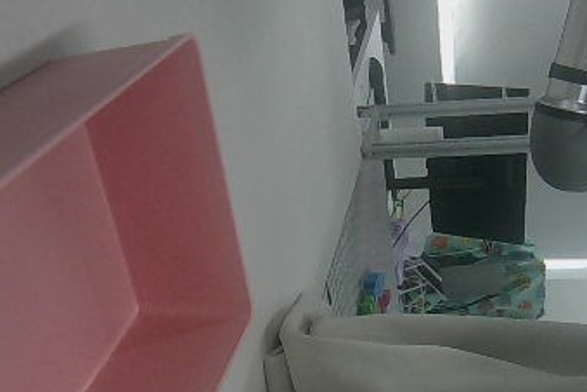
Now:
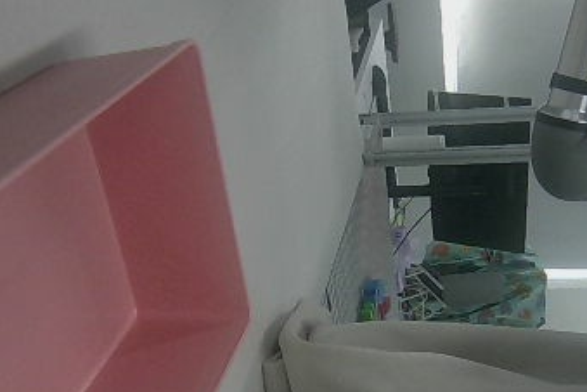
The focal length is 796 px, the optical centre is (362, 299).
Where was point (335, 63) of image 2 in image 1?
[332, 55]
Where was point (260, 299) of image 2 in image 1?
[261, 294]
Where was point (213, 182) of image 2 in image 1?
[213, 178]
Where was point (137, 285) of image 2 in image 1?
[138, 281]
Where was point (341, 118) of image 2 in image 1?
[340, 111]
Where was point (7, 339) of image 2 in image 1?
[9, 337]
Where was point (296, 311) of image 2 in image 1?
[297, 305]
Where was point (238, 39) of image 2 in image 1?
[235, 32]
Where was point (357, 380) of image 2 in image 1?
[359, 374]
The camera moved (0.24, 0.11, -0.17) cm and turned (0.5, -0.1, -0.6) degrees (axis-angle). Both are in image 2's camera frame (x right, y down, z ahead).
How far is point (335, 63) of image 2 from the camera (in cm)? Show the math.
In image 1: (332, 55)
Lens distortion: small
Without the rotation = (332, 55) rotated by (-0.5, 0.1, 0.6) degrees = (336, 62)
Shift in x = 336 - 335 = 1 px, too small to triangulate
Estimated depth: about 151.7 cm
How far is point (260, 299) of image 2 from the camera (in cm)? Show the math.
In image 1: (261, 294)
Lens distortion: small
Without the rotation = (261, 294) rotated by (-0.5, 0.1, 0.6) degrees = (262, 300)
Shift in x = 262 - 260 = 2 px, too small to triangulate
Estimated depth: about 104.0 cm
